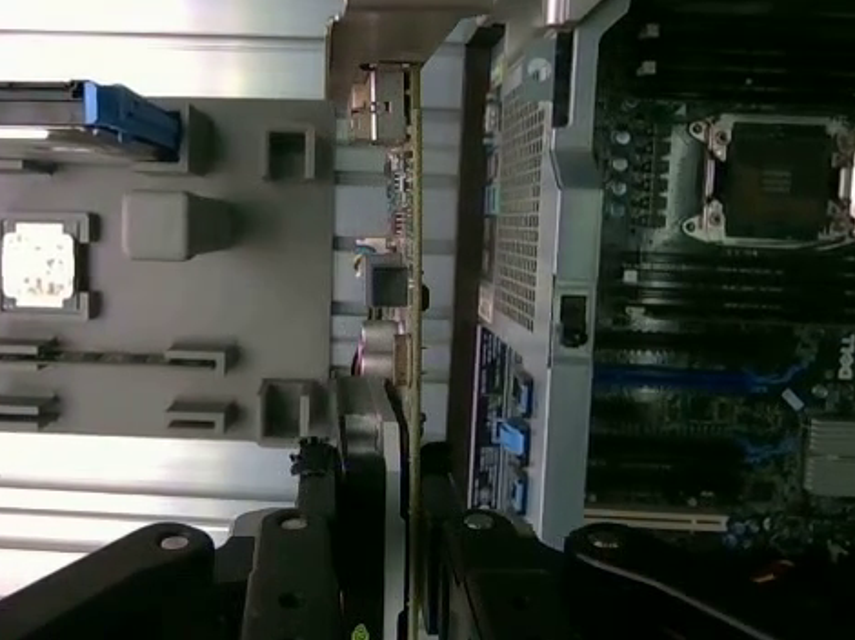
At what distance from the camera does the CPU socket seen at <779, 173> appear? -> 40.9 cm
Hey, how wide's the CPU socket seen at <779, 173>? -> 8.4 cm
